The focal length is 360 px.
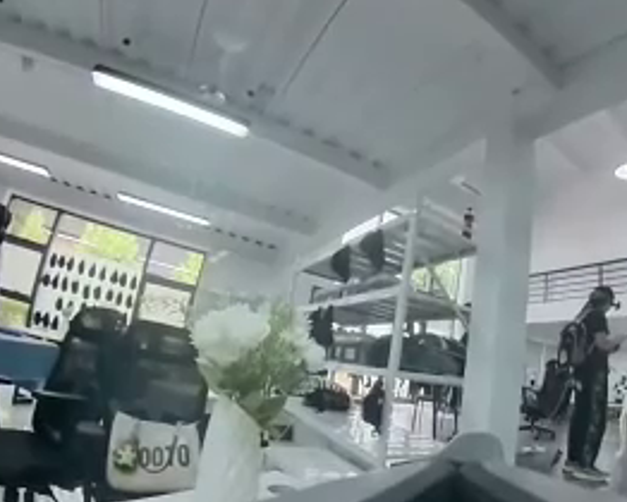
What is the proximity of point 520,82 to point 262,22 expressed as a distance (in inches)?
66.33

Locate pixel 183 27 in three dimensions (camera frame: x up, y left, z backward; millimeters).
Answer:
(1481, 950, -2376)

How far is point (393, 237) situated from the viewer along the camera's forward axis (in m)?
2.161

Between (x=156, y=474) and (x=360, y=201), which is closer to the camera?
(x=156, y=474)

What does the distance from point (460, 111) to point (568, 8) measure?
1096 mm

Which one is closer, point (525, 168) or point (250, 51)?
point (525, 168)

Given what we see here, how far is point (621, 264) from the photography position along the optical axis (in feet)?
18.468

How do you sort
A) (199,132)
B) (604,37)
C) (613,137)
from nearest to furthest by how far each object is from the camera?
1. (604,37)
2. (199,132)
3. (613,137)

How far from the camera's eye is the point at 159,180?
14.572 ft

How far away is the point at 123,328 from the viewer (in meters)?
1.659

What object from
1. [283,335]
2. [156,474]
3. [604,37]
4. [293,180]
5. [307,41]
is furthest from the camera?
[293,180]

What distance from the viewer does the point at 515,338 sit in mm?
1633

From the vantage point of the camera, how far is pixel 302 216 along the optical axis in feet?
16.483

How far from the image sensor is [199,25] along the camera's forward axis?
7.662 ft

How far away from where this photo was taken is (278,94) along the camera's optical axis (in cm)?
284.0

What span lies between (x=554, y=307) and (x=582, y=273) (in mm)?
962

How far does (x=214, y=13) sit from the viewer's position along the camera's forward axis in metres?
2.211

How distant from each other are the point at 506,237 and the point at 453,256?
56.3 centimetres

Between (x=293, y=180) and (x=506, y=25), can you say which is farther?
(x=293, y=180)

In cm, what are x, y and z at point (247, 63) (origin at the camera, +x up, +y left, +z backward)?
(133.1, 52.3, -259.7)

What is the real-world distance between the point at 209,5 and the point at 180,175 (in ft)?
8.504

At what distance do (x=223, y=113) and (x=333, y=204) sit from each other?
2.080m

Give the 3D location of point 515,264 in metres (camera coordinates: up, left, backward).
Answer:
(-0.057, -1.085, -1.753)
